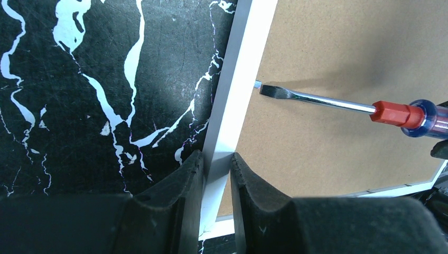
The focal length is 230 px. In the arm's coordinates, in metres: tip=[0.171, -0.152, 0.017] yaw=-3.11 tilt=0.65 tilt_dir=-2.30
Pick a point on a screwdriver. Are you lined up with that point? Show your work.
Screwdriver: pixel (420, 117)
Going straight down, the gripper lands at: (216, 156)
Error right in the image ~ 0.108 m
Error up in the image ~ 0.028 m
Image right, in the arm's axes = (cos(yaw), sin(yaw)) = (cos(-3.11), sin(-3.11)) = (-1.000, -0.032)
Image up, in the arm's axes = (-sin(yaw), cos(yaw)) = (0.032, -1.000)
Move = error right * image right + error up * image up = 0.108 * (-1.000, -0.032) + 0.028 * (0.032, -1.000) = (-0.107, -0.031) m
Target = tip + move = (0.171, -0.152) + (-0.107, -0.031) = (0.064, -0.183) m
Length of the move = sqrt((-0.107)**2 + (-0.031)**2) = 0.111 m
Lined up (within 0.02 m)? 0.111 >= 0.02, so no
